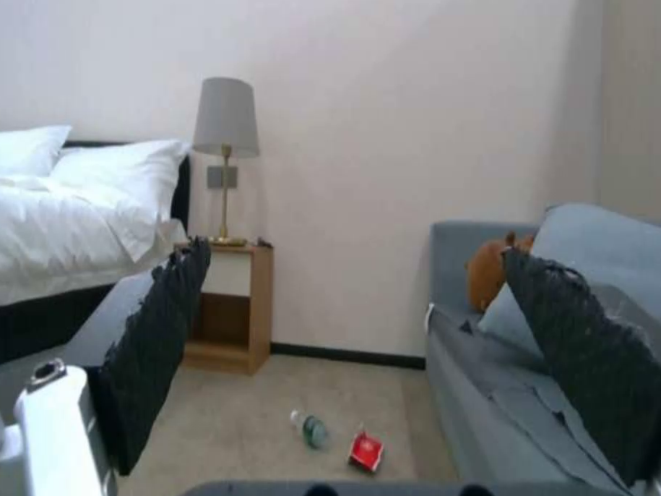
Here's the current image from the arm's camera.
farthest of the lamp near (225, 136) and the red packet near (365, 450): lamp
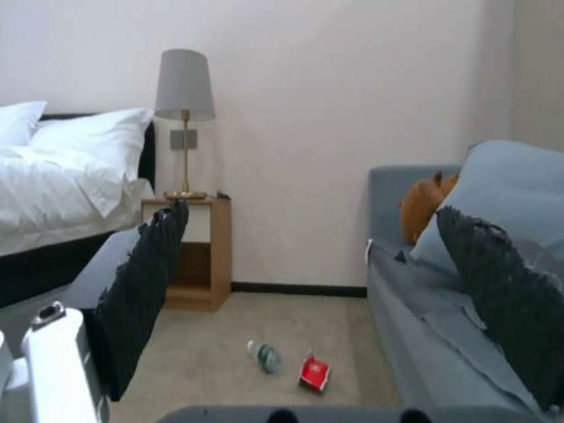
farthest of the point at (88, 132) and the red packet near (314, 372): point at (88, 132)
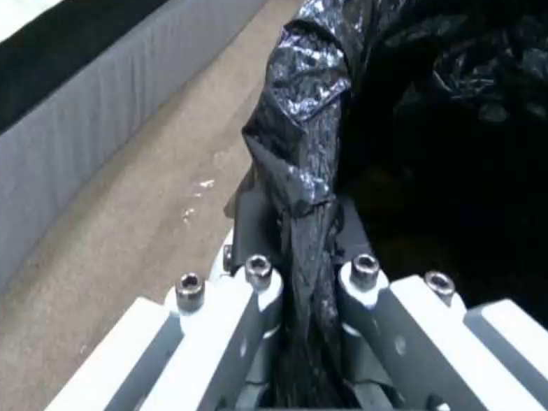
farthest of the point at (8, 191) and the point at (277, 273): point at (8, 191)
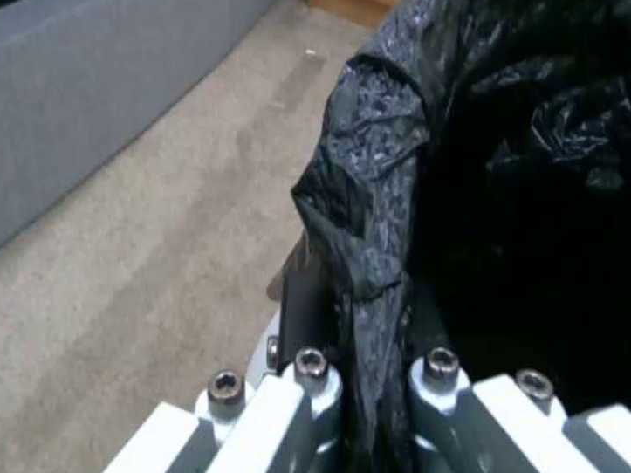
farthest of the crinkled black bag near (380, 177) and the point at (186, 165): point at (186, 165)
